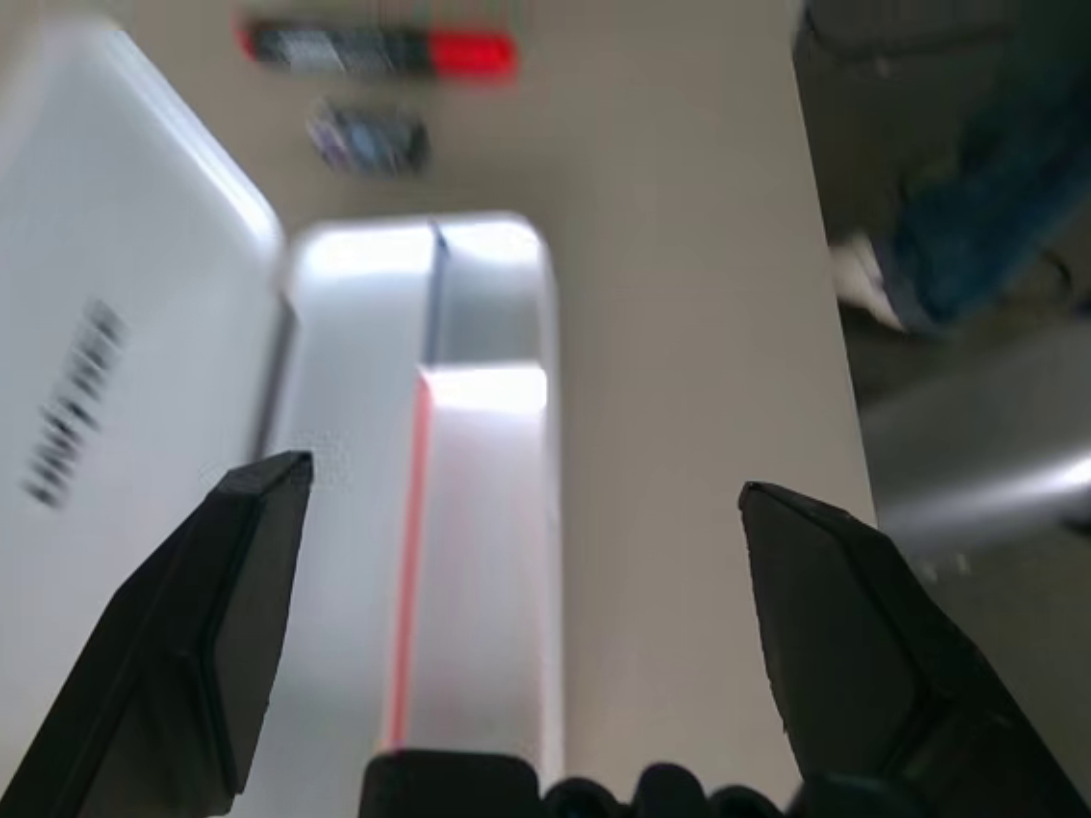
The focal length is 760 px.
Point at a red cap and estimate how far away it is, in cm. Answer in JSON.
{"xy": [474, 54], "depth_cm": 31.2}
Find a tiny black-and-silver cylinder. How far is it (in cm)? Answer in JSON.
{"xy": [368, 137], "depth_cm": 29.0}
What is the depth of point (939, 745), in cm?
7.5
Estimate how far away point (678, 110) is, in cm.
29.4
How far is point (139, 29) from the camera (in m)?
0.39
